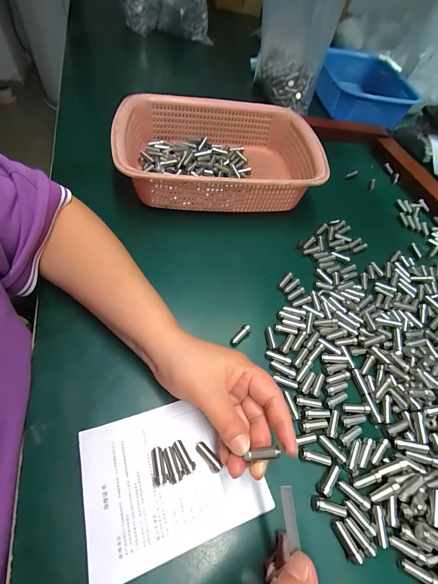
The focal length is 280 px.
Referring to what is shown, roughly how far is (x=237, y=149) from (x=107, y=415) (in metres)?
0.47

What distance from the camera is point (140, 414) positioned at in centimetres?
25.0

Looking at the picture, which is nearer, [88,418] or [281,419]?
[281,419]

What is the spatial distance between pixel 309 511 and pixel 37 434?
238 millimetres

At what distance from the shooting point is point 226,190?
36.6 cm

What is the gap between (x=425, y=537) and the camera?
0.22 meters

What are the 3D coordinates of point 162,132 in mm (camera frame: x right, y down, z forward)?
(-100, -280, 483)

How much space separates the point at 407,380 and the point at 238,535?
0.22 meters

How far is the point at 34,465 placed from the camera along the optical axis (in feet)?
0.72

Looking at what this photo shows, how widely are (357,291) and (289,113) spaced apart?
32.0cm

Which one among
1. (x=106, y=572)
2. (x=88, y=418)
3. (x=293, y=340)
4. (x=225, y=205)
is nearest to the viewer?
(x=106, y=572)

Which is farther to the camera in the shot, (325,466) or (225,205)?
(225,205)

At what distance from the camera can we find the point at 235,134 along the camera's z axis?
1.652 ft

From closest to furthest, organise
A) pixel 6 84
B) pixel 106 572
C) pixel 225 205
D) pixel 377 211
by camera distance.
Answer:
pixel 106 572 < pixel 225 205 < pixel 377 211 < pixel 6 84

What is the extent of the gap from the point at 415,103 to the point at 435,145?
0.11 meters

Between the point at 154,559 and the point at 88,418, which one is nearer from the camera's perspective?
the point at 154,559

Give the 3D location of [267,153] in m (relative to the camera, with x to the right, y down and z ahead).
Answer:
(0.091, -0.262, 0.518)

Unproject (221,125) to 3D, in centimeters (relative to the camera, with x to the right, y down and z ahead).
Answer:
(0.5, -29.5, 48.7)

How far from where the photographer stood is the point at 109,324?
0.26 meters

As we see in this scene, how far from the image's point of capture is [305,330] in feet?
1.04

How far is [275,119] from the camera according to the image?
479 mm

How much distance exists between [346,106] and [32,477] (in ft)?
2.78

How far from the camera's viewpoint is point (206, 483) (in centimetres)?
22.9
